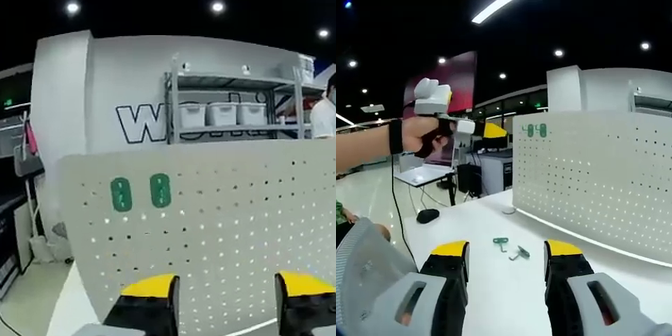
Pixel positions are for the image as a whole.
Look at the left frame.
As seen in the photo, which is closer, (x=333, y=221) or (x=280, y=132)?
(x=333, y=221)

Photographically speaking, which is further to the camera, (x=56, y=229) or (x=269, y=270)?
(x=56, y=229)

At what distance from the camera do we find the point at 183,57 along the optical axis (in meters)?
2.667

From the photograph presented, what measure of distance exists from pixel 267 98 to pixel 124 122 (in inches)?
77.54

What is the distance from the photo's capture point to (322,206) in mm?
329

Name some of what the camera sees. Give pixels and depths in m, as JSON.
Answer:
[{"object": "white pegboard", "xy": [238, 230], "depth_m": 0.312}]

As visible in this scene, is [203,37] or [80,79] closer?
[80,79]

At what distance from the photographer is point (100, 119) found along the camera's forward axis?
259.6 centimetres

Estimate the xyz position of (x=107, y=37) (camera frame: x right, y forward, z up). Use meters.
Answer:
(-0.875, 2.507, 1.650)

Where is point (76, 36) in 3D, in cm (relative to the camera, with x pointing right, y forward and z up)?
(-118.3, 220.3, 151.7)

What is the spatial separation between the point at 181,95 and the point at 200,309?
264.0cm

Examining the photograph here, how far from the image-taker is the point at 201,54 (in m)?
2.693

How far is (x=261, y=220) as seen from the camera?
315 mm

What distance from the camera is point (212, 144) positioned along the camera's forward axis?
11.55 inches

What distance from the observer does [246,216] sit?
0.311 meters

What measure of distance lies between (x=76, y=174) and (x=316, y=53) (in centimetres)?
415.1

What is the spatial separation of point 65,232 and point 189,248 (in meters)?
1.883

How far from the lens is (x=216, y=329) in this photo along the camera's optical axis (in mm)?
331
